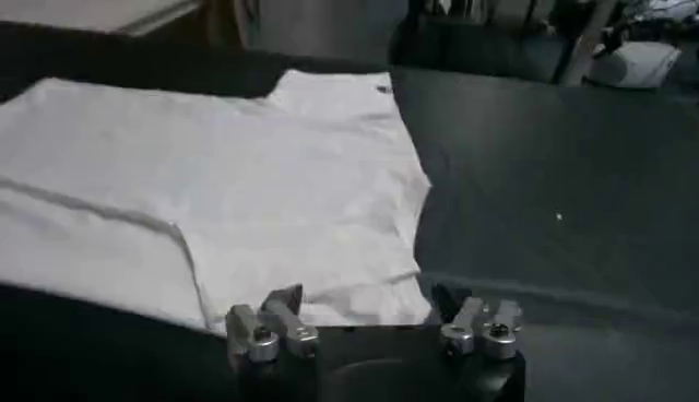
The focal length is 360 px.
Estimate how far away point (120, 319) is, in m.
0.287
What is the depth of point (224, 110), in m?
0.525
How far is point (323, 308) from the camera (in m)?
0.287
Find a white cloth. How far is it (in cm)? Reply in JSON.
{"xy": [280, 187], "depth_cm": 40.2}
